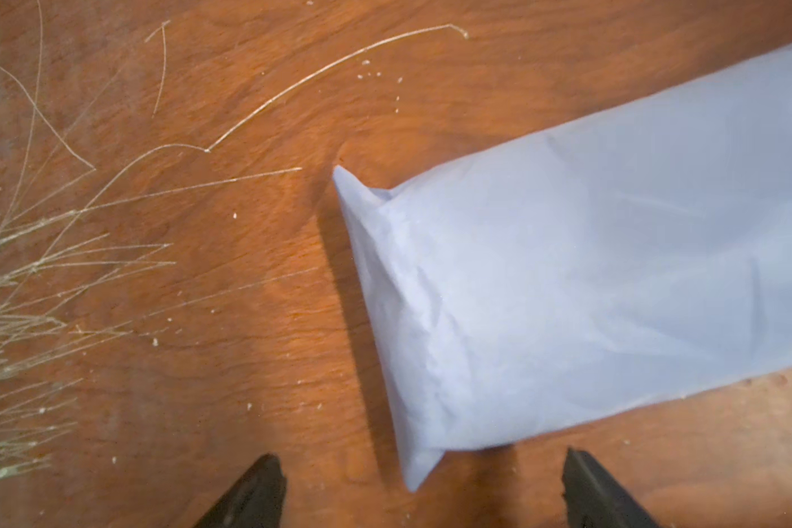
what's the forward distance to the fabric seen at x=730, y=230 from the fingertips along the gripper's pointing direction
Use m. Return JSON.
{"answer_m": 0.040}
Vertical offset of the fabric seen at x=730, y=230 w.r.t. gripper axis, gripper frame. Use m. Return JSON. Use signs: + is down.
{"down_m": -0.042}
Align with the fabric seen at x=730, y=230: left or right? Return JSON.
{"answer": "right"}
